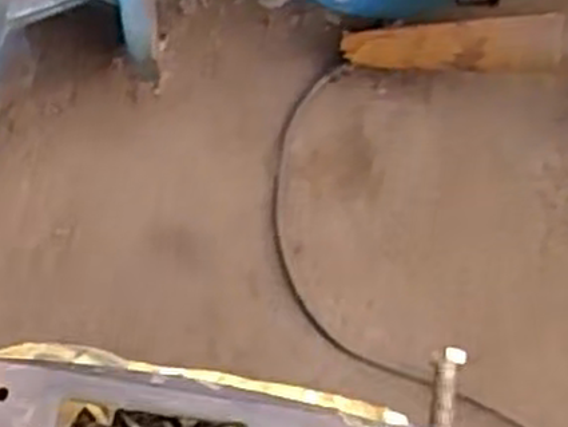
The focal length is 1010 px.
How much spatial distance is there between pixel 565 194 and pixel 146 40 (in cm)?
38.9

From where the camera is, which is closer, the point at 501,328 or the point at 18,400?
the point at 18,400

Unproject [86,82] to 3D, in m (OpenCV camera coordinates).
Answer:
(-0.183, -0.122, 0.929)

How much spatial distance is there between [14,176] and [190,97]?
0.178 m

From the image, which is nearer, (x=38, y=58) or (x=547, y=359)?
(x=547, y=359)

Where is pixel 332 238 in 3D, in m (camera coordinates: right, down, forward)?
(0.042, 0.022, 0.879)

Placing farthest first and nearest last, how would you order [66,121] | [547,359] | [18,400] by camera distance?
[66,121] → [547,359] → [18,400]

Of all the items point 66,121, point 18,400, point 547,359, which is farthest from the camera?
point 66,121

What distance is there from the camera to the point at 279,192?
90.1cm

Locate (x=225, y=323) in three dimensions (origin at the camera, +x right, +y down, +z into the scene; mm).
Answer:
(-49, 92, 847)

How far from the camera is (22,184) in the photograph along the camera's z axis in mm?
893

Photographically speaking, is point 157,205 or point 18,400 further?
point 157,205

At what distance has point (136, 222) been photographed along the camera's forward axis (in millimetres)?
887

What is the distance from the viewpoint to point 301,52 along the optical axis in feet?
3.118

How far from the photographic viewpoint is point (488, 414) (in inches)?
32.01

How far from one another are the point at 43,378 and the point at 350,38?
0.536 m

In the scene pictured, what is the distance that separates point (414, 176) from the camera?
892mm

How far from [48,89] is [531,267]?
0.457m

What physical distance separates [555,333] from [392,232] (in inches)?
6.17

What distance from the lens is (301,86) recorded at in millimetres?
940

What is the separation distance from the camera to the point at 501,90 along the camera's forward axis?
911 mm

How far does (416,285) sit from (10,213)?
36.0 cm

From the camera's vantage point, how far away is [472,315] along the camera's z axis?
2.750ft
